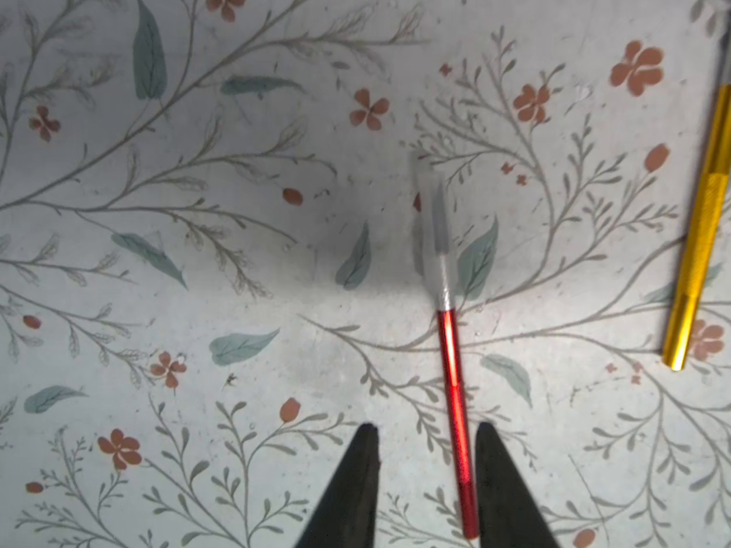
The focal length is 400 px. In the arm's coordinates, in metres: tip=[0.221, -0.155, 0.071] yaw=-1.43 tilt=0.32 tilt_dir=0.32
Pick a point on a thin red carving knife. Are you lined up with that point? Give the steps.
Thin red carving knife: at (452, 396)
Going straight down, the gripper lands at: (429, 333)
Gap right in the image ≈ 0.009 m
Gap up in the image ≈ -0.021 m
Image right, in the arm's axes = (cos(yaw), sin(yaw)) = (cos(-1.43), sin(-1.43)) = (0.140, -0.990)
Image up, in the arm's axes = (-sin(yaw), cos(yaw)) = (0.990, 0.140)
Move = gap right · image right + gap up · image up = 0.009 · (0.140, -0.990) + (-0.021) · (0.990, 0.140) = (-0.020, -0.012) m
Goal = tip + move = (0.221, -0.155) + (-0.020, -0.012) = (0.201, -0.167) m
Length of the move = √((-0.020)² + (-0.012)²) = 0.023 m
Lined up (within 0.02 m)? 0.023 ≥ 0.02, so no
